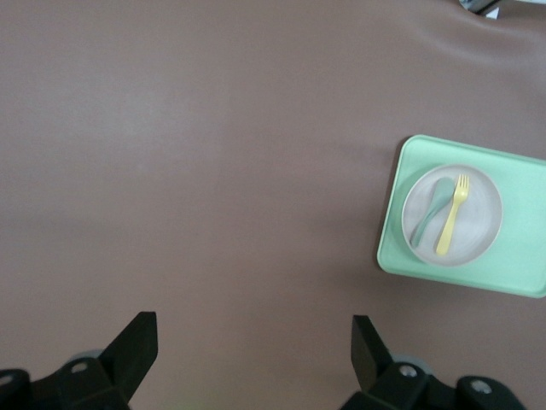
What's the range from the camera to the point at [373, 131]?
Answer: 611 mm
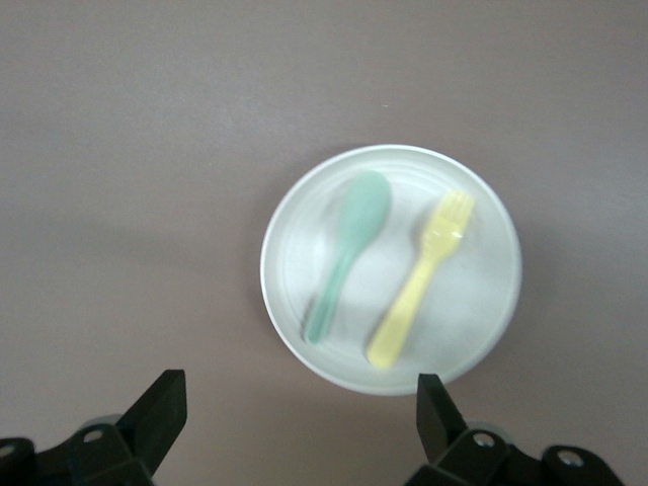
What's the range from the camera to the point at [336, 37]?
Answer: 303 mm
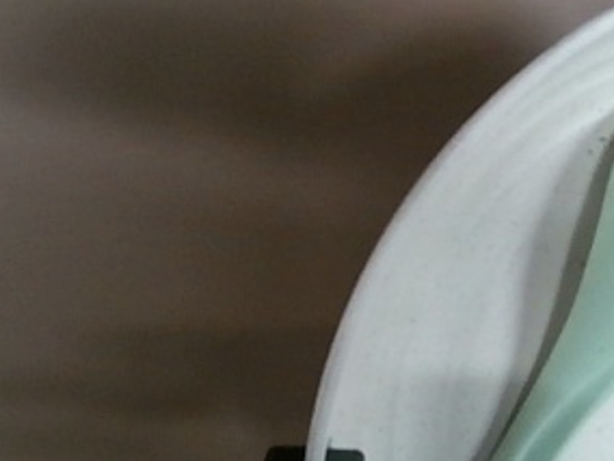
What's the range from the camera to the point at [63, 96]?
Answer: 220 mm
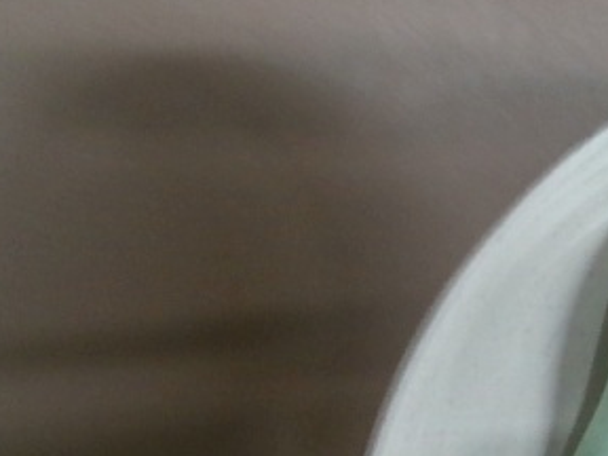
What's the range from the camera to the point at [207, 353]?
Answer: 302 mm
